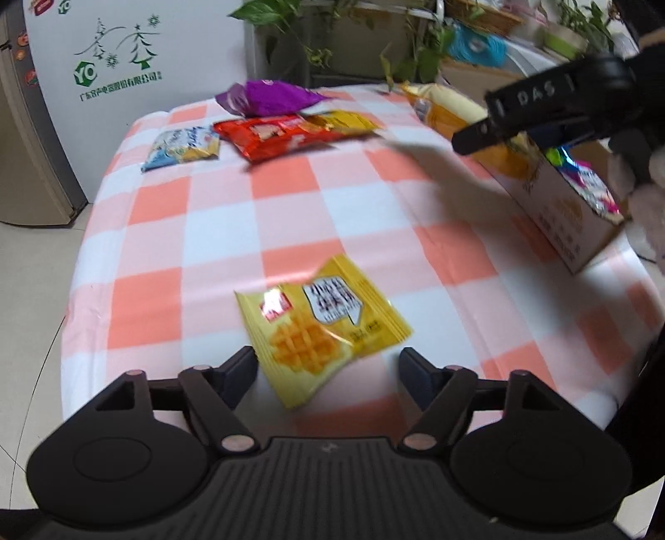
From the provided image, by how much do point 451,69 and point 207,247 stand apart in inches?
13.62

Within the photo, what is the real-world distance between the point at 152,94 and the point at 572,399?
0.666 metres

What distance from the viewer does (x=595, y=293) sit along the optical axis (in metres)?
0.198

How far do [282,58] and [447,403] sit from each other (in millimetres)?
693

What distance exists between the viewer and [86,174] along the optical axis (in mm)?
551

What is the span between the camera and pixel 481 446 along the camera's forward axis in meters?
0.054

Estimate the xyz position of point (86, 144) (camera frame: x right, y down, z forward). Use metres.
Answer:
(-0.535, -0.298, 0.479)

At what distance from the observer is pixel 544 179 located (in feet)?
0.701

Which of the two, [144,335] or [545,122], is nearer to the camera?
[545,122]

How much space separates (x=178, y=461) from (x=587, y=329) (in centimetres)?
26.4

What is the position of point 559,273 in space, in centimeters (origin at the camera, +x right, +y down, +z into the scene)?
(19.3, -0.5, 20.7)

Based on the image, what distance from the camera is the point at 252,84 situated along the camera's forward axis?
0.793 feet

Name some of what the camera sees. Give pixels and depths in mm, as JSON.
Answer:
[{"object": "yellow packet", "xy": [322, 327], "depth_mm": 161}]

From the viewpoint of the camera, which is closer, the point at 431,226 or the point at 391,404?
the point at 391,404

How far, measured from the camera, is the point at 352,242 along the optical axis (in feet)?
0.693

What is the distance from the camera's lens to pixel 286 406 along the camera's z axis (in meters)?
0.142

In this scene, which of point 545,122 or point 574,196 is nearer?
point 545,122

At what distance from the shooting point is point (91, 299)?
17.2 centimetres
